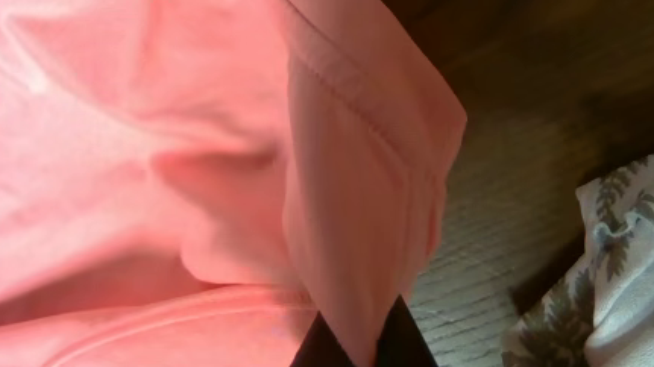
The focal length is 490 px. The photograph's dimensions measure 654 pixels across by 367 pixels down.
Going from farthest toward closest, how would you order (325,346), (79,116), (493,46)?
(79,116), (493,46), (325,346)

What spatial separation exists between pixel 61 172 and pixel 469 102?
18.1cm

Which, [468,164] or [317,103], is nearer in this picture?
[317,103]

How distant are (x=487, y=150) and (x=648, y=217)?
0.204 ft

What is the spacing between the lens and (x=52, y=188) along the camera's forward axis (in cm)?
23.2

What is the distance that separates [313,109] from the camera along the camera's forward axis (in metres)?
0.13

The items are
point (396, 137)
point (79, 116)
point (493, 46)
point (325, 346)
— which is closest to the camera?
point (325, 346)

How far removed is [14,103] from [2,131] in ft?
0.05

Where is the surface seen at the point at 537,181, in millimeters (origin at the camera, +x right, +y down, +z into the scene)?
(76, -1, 172)

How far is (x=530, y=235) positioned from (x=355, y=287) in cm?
10.6

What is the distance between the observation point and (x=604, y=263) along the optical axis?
0.433ft

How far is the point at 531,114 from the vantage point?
0.17 meters

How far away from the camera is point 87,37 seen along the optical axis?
21.2 cm

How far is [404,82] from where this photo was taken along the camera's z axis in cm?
13.3

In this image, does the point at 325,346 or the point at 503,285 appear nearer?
the point at 325,346

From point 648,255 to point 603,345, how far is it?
2.7 centimetres

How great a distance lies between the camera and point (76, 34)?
21.4cm

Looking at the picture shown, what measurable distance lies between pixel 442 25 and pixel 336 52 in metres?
0.06

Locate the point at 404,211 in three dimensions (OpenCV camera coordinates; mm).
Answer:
(21, 7, 129)

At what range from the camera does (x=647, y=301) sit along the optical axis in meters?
0.12

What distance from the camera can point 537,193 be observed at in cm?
17.2

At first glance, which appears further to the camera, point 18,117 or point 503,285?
point 18,117

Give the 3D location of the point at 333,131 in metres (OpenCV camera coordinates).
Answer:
(0.002, -0.014, 0.131)
